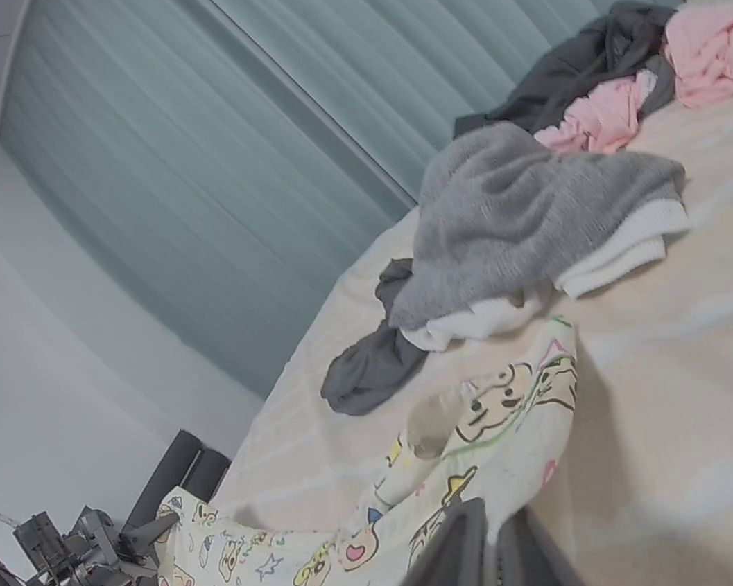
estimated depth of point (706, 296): 4 in
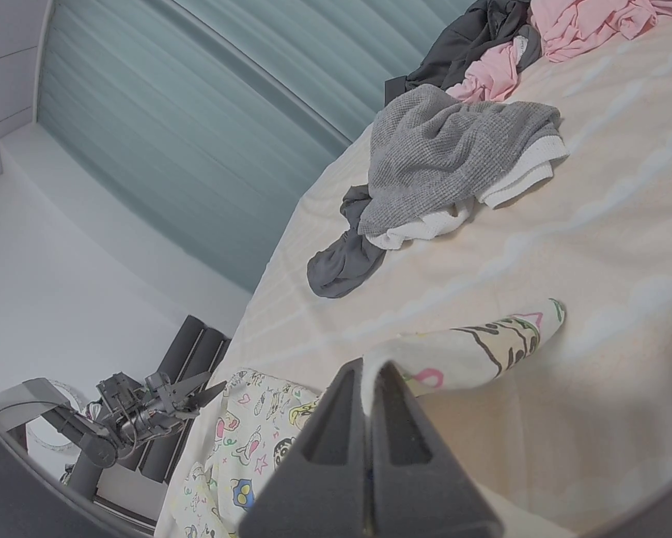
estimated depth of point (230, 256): 85 in
